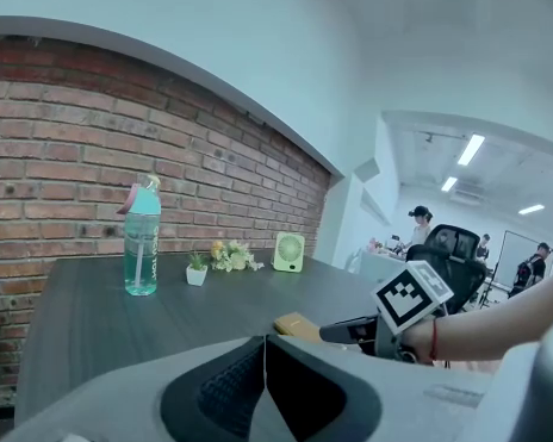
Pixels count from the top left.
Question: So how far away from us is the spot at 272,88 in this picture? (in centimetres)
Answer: Roughly 74.2 centimetres.

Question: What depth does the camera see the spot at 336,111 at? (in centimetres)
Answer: Looks like 125.7 centimetres.

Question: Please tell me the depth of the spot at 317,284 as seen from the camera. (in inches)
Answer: It's 26.6 inches away.

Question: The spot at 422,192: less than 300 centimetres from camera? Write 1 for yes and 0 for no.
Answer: 0

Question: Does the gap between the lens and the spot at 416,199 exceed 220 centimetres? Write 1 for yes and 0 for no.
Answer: 1

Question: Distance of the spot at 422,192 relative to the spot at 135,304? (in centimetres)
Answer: Around 683.5 centimetres, point to point.

